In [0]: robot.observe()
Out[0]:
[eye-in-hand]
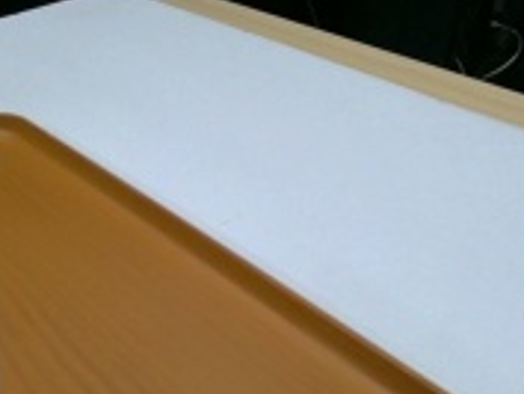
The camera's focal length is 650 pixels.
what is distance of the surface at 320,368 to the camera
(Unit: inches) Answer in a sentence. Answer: The distance from the camera to the surface at 320,368 is 10.1 in.
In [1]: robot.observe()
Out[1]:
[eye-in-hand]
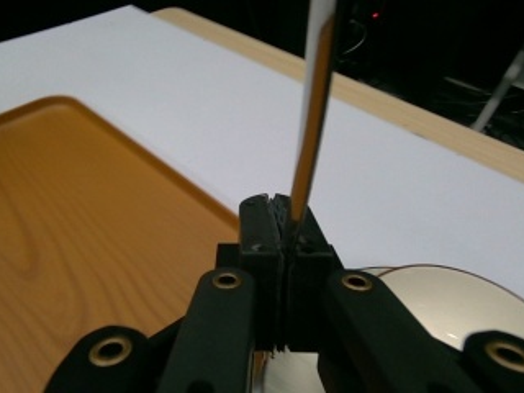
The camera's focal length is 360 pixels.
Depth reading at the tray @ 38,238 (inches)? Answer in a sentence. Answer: Looking through the camera, the tray @ 38,238 is about 10.9 in away.
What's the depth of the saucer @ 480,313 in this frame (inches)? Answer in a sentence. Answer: The estimated depth of the saucer @ 480,313 from the camera is 8.0 in.
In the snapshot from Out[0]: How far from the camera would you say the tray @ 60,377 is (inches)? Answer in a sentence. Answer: The range from the camera to the tray @ 60,377 is 9.8 in.
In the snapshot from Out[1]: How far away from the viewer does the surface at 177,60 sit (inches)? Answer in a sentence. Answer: The depth of the surface at 177,60 is 19.9 in.
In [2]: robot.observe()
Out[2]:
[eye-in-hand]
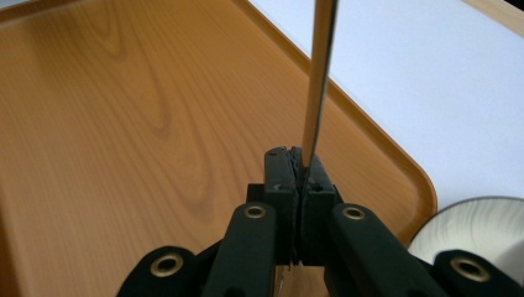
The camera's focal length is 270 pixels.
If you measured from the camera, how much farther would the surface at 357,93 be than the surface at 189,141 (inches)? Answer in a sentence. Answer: The depth of the surface at 357,93 exceeds that of the surface at 189,141 by 1.4 in.
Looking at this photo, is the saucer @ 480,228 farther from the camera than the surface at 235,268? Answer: yes
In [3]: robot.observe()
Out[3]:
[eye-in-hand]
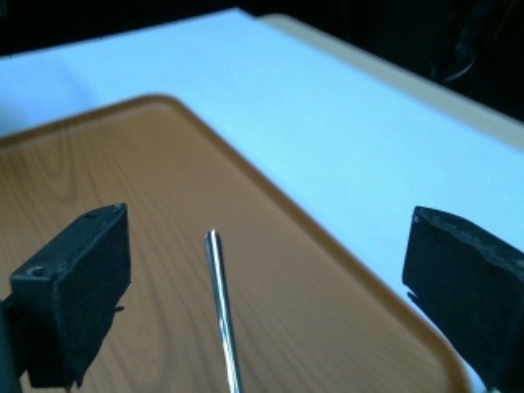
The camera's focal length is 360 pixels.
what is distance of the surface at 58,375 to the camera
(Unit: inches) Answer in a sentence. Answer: As far as I can tell, the surface at 58,375 is 2.4 in from the camera.
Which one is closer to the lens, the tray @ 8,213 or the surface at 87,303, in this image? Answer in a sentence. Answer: The tray @ 8,213 and the surface at 87,303 differ in depth, and the closer of them is the surface at 87,303.
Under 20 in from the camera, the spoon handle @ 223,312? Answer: yes
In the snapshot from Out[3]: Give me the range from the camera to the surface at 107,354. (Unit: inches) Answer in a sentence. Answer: The depth of the surface at 107,354 is 7.7 in.
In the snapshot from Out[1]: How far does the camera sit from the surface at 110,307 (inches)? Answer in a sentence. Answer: Looking through the camera, the surface at 110,307 is about 9.5 in away.
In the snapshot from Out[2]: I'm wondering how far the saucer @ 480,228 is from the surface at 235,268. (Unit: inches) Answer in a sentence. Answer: The Euclidean distance from the surface at 235,268 to the saucer @ 480,228 measures 7.7 in.
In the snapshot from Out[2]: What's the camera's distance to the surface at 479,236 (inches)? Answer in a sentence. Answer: From where the picture was taken, the surface at 479,236 is about 6.9 in away.
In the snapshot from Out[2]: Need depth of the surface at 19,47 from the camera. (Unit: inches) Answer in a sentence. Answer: The photo places the surface at 19,47 at a depth of 10.1 in.
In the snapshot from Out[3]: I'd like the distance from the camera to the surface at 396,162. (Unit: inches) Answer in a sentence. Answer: The surface at 396,162 appears at a camera distance of 13.5 in.
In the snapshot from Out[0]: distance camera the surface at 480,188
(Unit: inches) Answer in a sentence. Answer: From the lens, the surface at 480,188 is about 15.0 in away.
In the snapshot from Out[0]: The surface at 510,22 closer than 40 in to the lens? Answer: no
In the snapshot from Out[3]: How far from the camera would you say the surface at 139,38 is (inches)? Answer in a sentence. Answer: In camera coordinates, the surface at 139,38 has a depth of 20.8 in.
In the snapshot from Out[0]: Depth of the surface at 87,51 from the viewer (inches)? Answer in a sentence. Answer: From where the picture was taken, the surface at 87,51 is about 21.7 in away.
